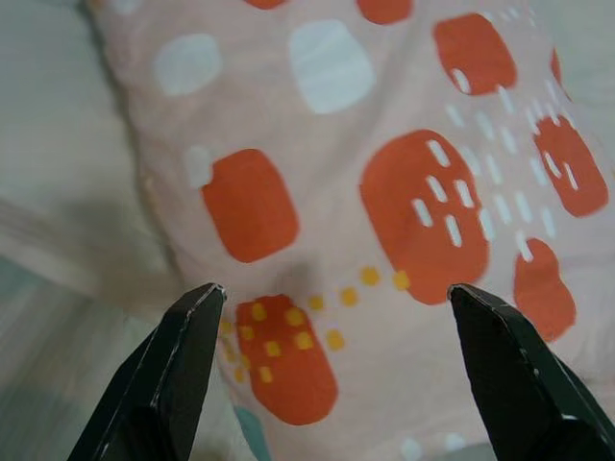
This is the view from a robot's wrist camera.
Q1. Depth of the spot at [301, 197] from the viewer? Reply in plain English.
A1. From the viewpoint of this photo, the spot at [301, 197] is 8.6 in away.

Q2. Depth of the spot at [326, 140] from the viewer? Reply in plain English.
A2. From the viewpoint of this photo, the spot at [326, 140] is 8.8 in away.

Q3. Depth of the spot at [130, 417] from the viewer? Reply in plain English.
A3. From the viewpoint of this photo, the spot at [130, 417] is 2.6 in away.

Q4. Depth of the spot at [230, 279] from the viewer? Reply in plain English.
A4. From the viewpoint of this photo, the spot at [230, 279] is 9.0 in away.

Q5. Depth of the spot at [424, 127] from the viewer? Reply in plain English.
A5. From the viewpoint of this photo, the spot at [424, 127] is 9.1 in away.

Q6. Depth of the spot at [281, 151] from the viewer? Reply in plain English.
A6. From the viewpoint of this photo, the spot at [281, 151] is 8.8 in away.

